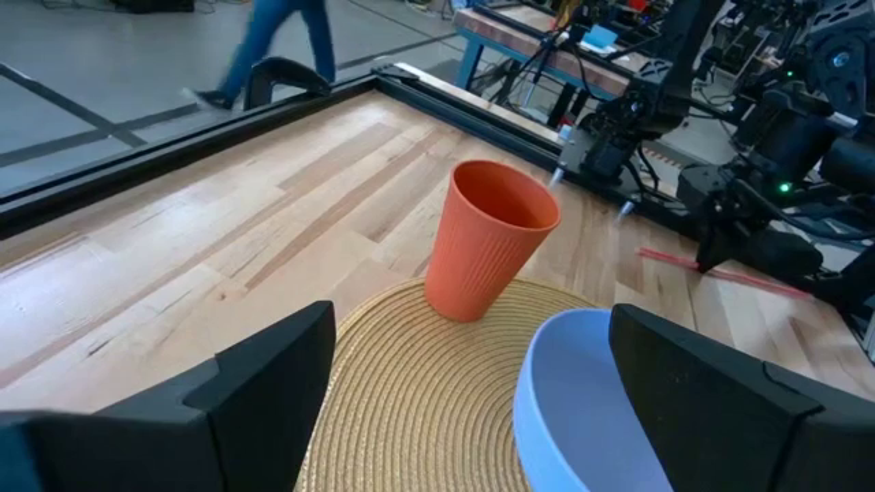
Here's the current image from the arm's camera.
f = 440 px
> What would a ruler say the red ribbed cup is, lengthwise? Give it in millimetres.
It's 125mm long.
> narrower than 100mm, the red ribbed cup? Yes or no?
Yes.
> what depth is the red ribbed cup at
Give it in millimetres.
The depth is 350mm.
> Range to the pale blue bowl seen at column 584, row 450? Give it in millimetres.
300mm from the camera.
